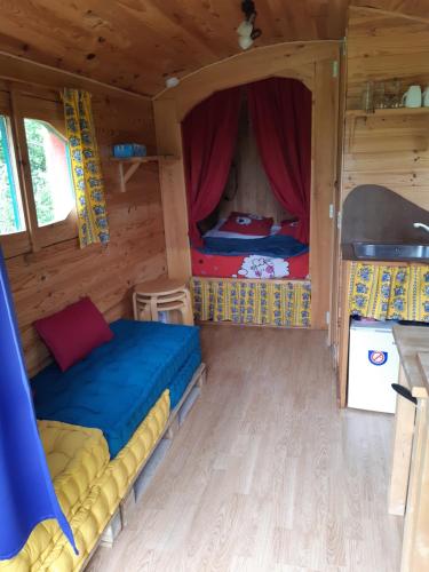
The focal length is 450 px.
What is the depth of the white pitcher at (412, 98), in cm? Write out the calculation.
Edges: (412, 85), (412, 108)
Real span ≈ 13.3 cm
Span in the image = 108 - 85 = 23 px
Depth = focal length * real span / span in the image = 450 * 13.3 / 23 = 260.2 cm
